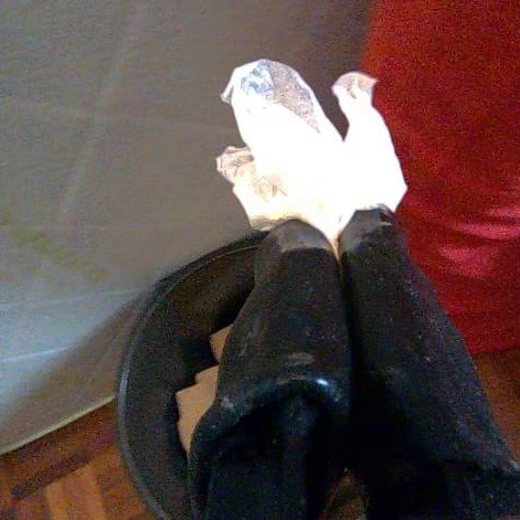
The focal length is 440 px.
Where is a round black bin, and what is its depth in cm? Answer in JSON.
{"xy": [194, 303], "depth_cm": 50.0}
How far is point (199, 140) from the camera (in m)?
0.31
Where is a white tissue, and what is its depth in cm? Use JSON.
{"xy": [297, 170], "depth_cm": 8.8}
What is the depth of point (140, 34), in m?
0.22
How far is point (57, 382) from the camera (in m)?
0.56
